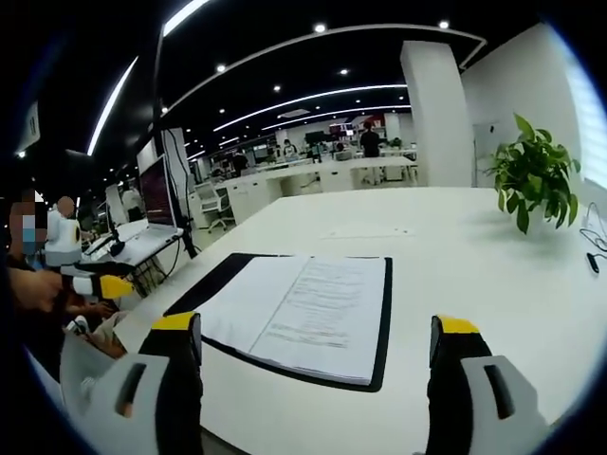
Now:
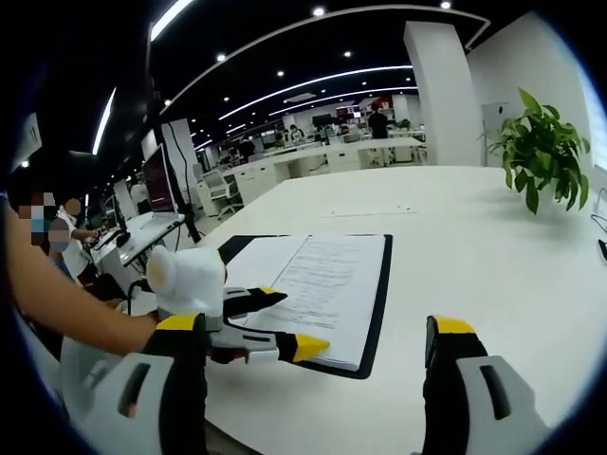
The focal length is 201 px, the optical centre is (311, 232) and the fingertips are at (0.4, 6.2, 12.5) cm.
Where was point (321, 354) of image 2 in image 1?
[334, 371]
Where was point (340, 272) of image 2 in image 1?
[346, 294]
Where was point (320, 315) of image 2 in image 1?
[330, 335]
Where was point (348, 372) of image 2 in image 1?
[360, 386]
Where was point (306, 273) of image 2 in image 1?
[313, 295]
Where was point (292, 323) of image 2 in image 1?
[303, 344]
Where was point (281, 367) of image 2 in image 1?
[293, 385]
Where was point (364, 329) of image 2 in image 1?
[373, 347]
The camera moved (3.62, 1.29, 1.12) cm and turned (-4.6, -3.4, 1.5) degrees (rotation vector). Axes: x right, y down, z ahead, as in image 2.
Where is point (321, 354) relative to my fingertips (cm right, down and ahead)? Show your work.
Match in image 1: (334, 371)
Lens distortion: too large to triangulate
Depth by eye: about 21.2 cm
Right of the camera: about 1.3 cm
Down from the camera: about 14.8 cm
Offset = (right, down, depth) - fingertips = (1.3, 14.8, 21.2) - (0.4, 6.2, 12.5) = (0.9, 8.6, 8.7) cm
Between the fingers? no
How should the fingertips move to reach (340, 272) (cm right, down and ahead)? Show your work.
Match in image 1: (346, 294)
Lens distortion: small
With the camera's turn undone = (346, 294) rotated by (4.6, 3.4, -1.5) degrees = (359, 276)
Shift in x = 359 - 340 = 19 px
Pixels from centre = 359 - 311 = 48 px
Depth = (focal length * move right - pixels from centre * move ahead) / shift = (201 * 3.62 - 48 * 1.12) / 19 = (727.62 - 53.76) / 19 = 673.86 / 19 = 35.5 cm
Right of the camera: about 5.4 cm
Down from the camera: about 7.2 cm
Offset = (right, down, depth) - fingertips = (5.4, 7.2, 35.5) - (0.4, 6.2, 12.5) = (5.0, 1.0, 23.0) cm
Between the fingers? no
